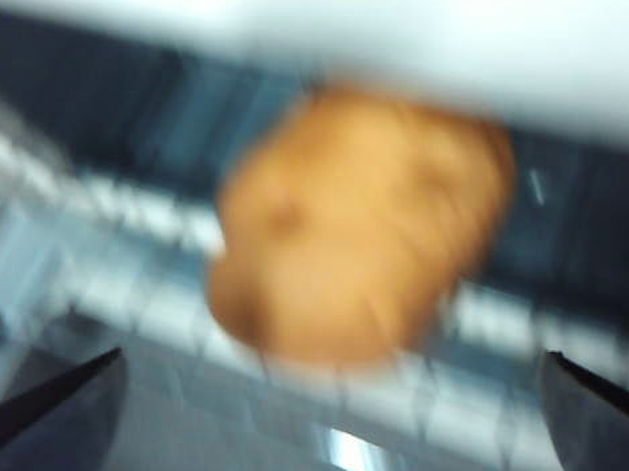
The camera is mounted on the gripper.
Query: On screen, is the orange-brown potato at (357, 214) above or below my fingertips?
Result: The orange-brown potato at (357, 214) appears above the fingertips in the photo.
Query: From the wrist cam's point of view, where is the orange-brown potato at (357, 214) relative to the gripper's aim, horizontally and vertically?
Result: Slide 0.3 centimetres to the right and 3.4 centimetres up.
